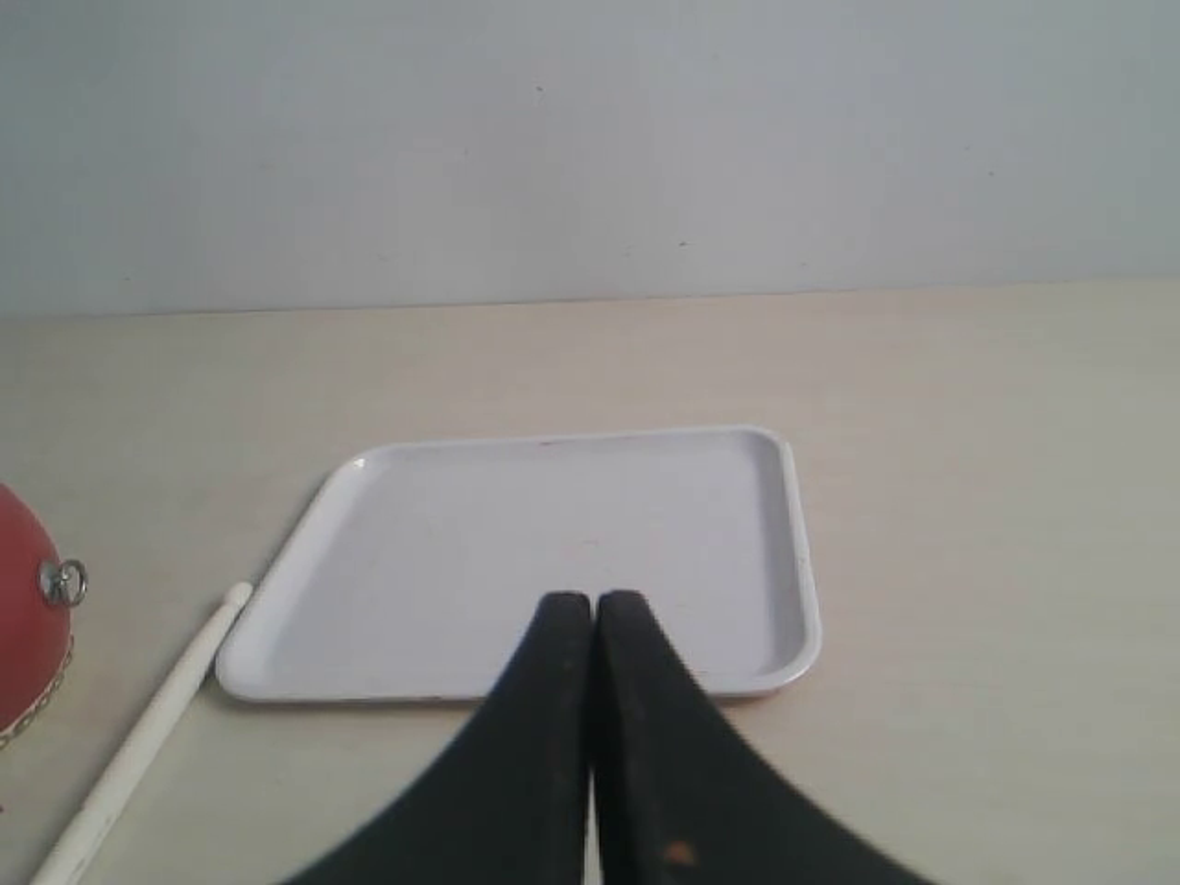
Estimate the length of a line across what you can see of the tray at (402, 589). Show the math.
Actual size ~ 26.2 cm
Opposite edges: (270, 569), (808, 559)
Apparent size = sqrt((808 - 270)**2 + (569 - 559)**2) = 538 px
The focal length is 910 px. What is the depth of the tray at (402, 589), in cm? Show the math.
Distance from the camera = focal length * actual size / apparent size = 910 * 26.2 / 538 = 44.3 cm
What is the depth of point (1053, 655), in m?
0.357
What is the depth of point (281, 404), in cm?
63.6
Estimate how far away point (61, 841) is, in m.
0.338
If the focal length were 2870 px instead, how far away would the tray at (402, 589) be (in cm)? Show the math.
Distance from the camera = focal length * actual size / apparent size = 2870 * 26.2 / 538 = 139.8 cm
